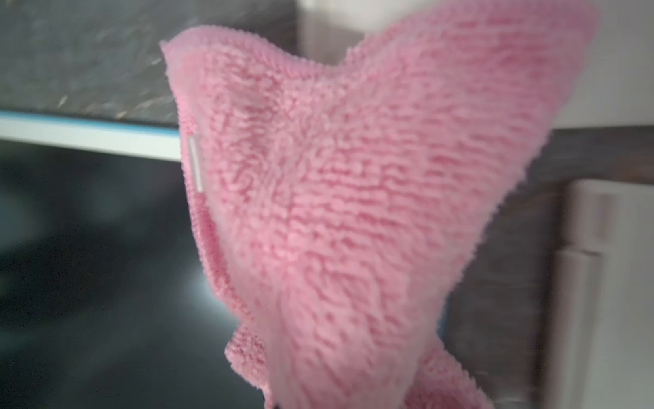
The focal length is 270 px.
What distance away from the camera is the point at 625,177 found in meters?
0.083

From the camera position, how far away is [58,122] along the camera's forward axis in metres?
0.127

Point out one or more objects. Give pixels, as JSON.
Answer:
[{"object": "pink cloth", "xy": [364, 214]}]

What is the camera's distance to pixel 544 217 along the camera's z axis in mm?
90

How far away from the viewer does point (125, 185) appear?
121 mm

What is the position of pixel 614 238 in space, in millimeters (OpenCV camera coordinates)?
(91, 10, 85)

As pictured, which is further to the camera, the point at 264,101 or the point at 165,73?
the point at 165,73

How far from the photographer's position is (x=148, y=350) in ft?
0.413

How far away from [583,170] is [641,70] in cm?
2.9

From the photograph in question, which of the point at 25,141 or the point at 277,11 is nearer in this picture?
the point at 277,11

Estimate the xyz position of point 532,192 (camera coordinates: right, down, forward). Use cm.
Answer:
(6.8, -0.4, 9.0)

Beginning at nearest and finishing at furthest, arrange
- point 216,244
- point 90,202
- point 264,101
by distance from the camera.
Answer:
point 264,101, point 216,244, point 90,202

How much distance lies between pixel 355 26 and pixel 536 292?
0.344ft

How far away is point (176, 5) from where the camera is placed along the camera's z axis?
0.366ft

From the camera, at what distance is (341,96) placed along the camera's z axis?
0.067 meters

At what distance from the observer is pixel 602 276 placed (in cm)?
8.7

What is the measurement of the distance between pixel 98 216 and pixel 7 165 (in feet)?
0.199
